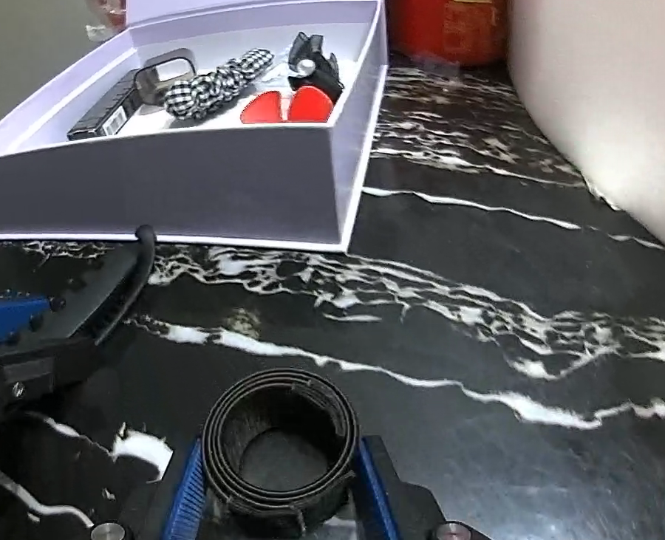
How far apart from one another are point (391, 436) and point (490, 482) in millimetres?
34

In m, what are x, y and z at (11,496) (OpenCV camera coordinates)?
(-0.114, 0.079, 0.117)

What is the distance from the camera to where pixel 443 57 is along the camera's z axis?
0.325 meters

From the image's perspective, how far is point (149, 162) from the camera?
173 millimetres

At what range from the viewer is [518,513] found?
0.365 ft

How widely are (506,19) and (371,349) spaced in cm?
30.6

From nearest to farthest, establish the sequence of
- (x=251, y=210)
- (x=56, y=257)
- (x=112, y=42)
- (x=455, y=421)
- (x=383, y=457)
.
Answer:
1. (x=383, y=457)
2. (x=455, y=421)
3. (x=251, y=210)
4. (x=56, y=257)
5. (x=112, y=42)

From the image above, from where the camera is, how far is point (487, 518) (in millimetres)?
111

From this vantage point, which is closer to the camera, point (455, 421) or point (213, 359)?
point (455, 421)

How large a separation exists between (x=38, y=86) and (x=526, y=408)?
88.6cm

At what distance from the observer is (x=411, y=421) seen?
0.136 metres

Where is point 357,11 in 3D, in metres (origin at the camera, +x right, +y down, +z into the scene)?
(0.023, -0.198, 0.307)

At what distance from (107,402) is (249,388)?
0.068 meters

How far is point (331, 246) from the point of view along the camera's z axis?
0.190 m

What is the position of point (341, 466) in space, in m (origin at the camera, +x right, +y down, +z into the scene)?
(0.003, 0.048, 0.104)

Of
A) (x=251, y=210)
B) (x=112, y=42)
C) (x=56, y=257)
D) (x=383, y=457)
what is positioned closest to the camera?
(x=383, y=457)

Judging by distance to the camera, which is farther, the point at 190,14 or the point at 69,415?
the point at 190,14

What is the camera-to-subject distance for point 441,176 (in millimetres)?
225

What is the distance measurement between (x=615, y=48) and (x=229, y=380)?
23.4cm

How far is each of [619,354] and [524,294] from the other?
1.79 inches

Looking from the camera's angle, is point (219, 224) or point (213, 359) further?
point (219, 224)

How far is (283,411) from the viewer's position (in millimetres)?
126

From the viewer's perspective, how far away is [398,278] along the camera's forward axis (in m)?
0.178
